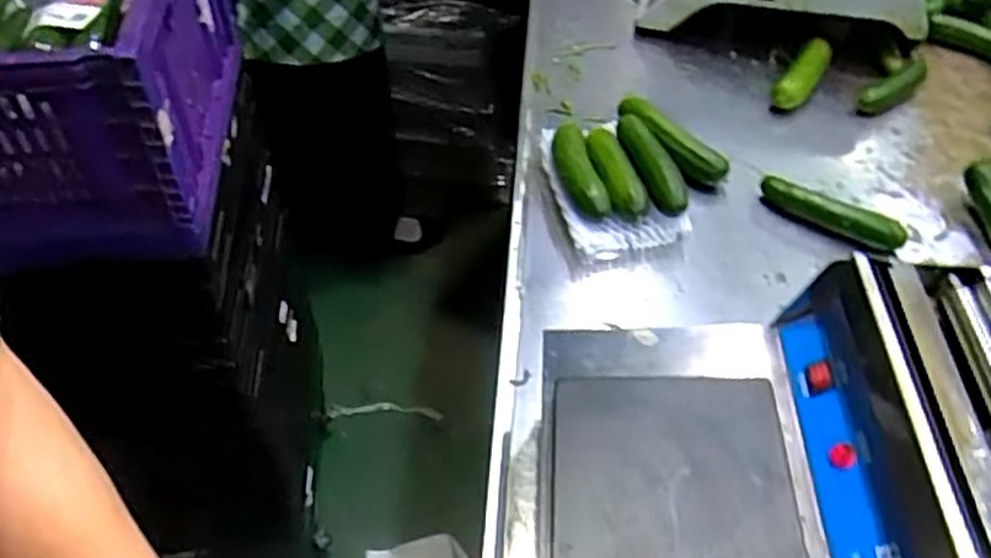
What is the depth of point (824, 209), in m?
0.728
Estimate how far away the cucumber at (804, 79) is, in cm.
88.6
